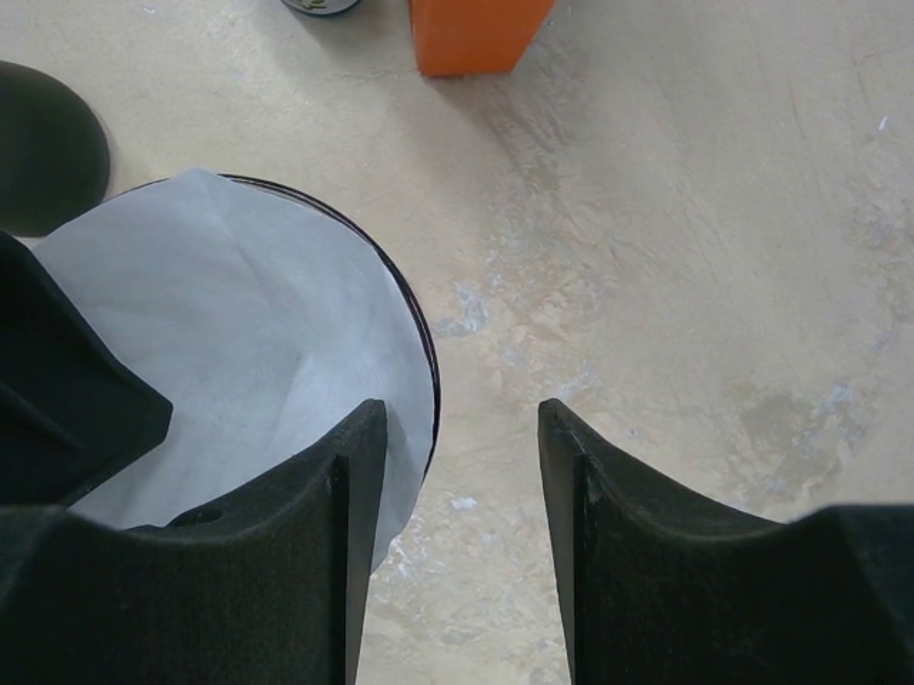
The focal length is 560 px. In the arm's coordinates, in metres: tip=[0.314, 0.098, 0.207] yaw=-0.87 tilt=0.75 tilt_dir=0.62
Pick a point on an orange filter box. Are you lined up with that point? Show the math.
Orange filter box: at (461, 36)
Going straight down, the gripper lands at: (440, 328)
Error right in the picture: about 0.010 m
Error up in the picture: about 0.146 m
Picture right, in the arm's axes = (cos(yaw), sin(yaw)) = (cos(-0.87), sin(-0.87)) = (0.645, -0.764)
Picture up, in the arm's axes = (-sin(yaw), cos(yaw)) = (0.764, 0.645)
Move = error right * picture right + error up * picture up = 0.010 * (0.645, -0.764) + 0.146 * (0.764, 0.645) = (0.118, 0.087) m
Target = tip + move = (0.314, 0.098) + (0.118, 0.087) = (0.432, 0.185) m
Distance to move = sqrt(0.118^2 + 0.087^2) = 0.147 m
Lined up (within 0.02 m)? 0.147 >= 0.02, so no
